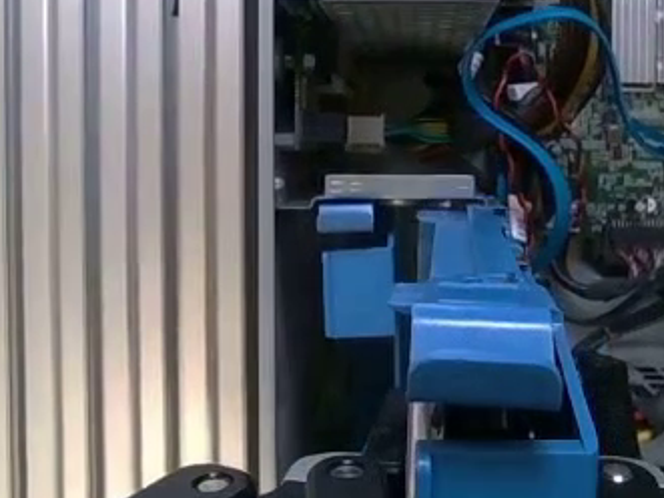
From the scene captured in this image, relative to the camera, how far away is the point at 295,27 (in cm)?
24.7

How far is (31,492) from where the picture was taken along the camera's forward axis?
411 millimetres

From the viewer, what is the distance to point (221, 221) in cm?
39.1

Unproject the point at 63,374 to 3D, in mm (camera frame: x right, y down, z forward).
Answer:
(-129, 60, 404)

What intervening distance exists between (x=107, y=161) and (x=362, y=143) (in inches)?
6.38

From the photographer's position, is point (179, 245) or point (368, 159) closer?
point (368, 159)

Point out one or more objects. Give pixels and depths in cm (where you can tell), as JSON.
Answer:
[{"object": "blue carrier", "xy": [494, 378], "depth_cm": 11.0}, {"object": "blue wire", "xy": [530, 143]}]

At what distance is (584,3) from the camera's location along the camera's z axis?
284mm

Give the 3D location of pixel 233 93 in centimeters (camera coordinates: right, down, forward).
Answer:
(-4.7, -7.6, 38.6)

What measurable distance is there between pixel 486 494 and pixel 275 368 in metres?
0.129

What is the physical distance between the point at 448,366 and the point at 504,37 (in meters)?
0.245

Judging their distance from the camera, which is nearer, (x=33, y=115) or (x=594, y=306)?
(x=594, y=306)

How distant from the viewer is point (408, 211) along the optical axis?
238mm

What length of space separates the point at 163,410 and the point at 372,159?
187 mm

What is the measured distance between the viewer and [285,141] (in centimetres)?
24.2

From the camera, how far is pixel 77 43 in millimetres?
388

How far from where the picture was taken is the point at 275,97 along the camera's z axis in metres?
0.244

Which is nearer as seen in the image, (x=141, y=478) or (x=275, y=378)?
(x=275, y=378)
